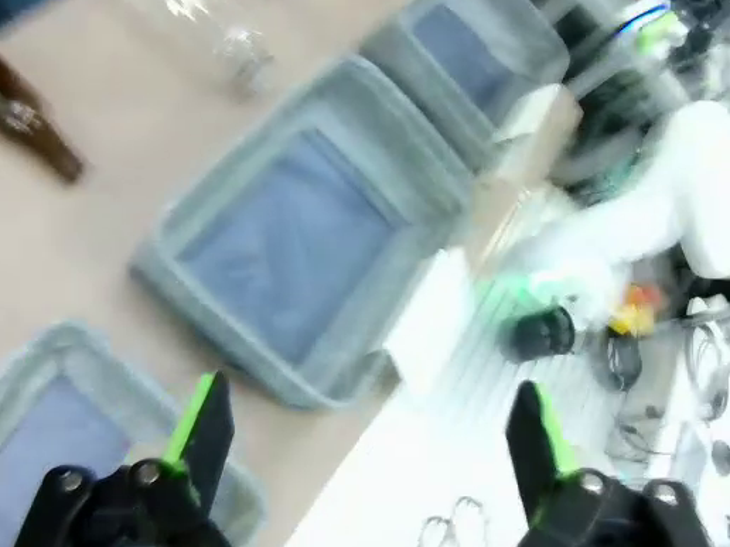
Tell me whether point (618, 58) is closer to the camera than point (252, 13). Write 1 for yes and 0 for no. 0
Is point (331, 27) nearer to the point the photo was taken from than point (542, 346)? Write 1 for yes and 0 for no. 1
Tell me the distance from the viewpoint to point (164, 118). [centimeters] 48.8
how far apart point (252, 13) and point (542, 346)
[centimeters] 64.5
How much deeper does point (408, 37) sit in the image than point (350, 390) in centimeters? 9.8
